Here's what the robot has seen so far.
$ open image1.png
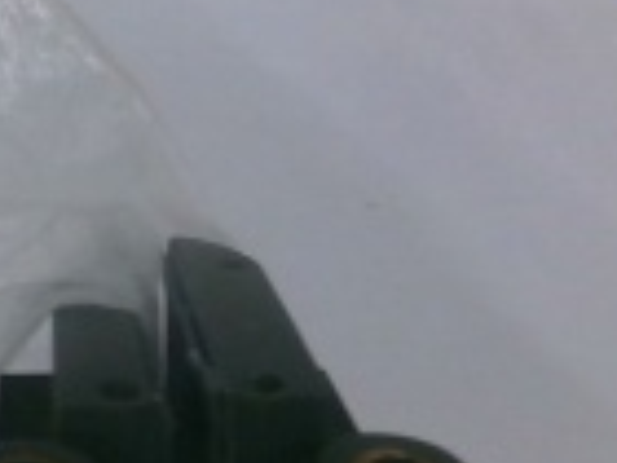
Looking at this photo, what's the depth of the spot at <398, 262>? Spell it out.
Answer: Two hundred seven millimetres
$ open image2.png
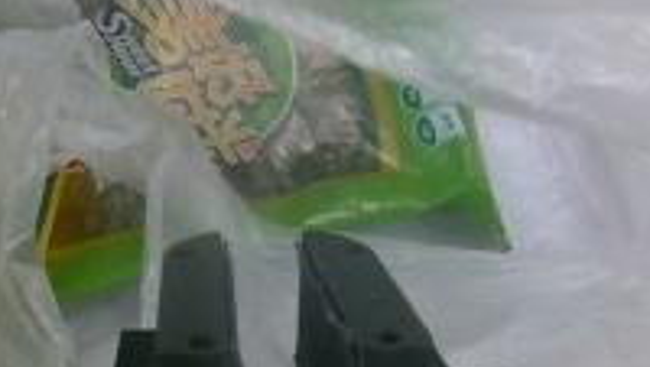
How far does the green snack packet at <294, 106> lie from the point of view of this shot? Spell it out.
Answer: One hundred seventy-nine millimetres
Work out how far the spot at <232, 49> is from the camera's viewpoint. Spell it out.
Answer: One hundred eighty-five millimetres
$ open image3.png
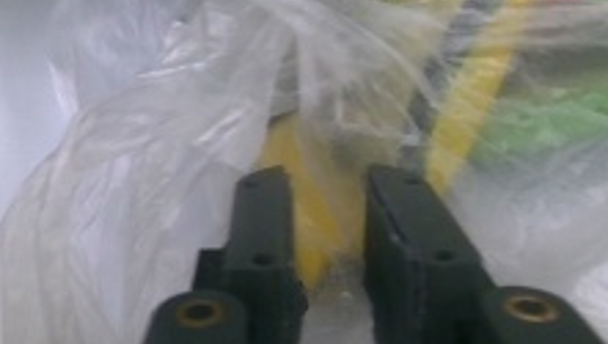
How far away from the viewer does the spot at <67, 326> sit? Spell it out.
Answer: One hundred twenty-six millimetres
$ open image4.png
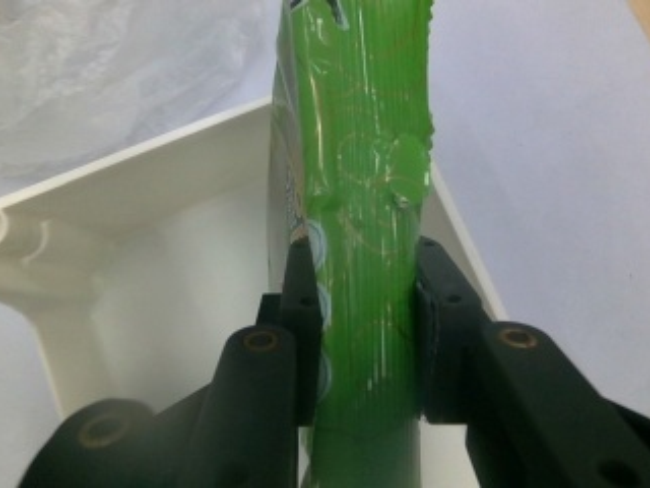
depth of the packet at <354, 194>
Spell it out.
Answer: Eighty-three millimetres
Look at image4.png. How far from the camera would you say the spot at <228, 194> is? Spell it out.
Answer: Two hundred sixty-four millimetres
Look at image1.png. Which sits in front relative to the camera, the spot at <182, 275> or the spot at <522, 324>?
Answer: The spot at <182, 275>
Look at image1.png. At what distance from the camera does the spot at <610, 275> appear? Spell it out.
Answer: Two hundred eighteen millimetres
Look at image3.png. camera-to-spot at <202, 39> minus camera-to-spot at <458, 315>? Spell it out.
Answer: Eighty-five millimetres
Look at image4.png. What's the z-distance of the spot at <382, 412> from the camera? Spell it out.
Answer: Eighty-four millimetres
